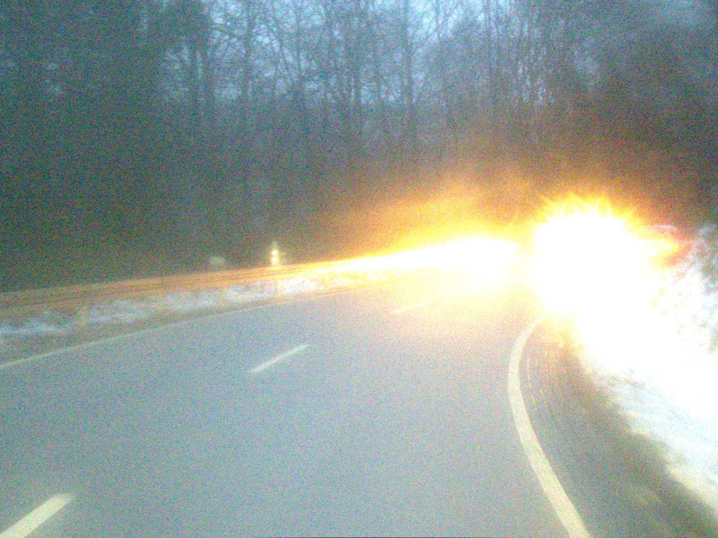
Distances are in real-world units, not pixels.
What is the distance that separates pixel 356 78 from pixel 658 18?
22.2 meters

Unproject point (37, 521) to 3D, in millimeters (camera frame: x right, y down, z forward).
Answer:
(-1690, 1321, 8112)

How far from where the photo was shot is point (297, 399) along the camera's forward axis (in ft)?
46.0

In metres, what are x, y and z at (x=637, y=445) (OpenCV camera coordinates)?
(1.98, 1.25, 10.92)

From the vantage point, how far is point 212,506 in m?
8.67

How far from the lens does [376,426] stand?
12.5m

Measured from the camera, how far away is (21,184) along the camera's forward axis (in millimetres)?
30426

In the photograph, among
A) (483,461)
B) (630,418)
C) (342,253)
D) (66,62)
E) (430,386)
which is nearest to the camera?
(483,461)

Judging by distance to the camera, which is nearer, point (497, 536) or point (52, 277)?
point (497, 536)

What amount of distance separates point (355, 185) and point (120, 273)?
25.4 metres

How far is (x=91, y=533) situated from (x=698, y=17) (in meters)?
34.5

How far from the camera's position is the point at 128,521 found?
813 centimetres

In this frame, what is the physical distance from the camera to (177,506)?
8.73 meters

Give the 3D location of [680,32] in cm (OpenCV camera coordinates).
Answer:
(803, -587, 3830)

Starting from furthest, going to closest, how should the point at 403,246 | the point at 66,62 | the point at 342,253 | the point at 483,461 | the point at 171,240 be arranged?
the point at 403,246, the point at 342,253, the point at 171,240, the point at 66,62, the point at 483,461

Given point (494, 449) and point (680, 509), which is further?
point (494, 449)

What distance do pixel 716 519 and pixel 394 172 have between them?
49351mm

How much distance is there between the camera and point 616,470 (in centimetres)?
1051

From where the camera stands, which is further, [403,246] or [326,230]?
[403,246]

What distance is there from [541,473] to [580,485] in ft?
2.09

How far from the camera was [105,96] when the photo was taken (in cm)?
3500

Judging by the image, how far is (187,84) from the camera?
131 feet

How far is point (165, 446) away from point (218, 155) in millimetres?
35000
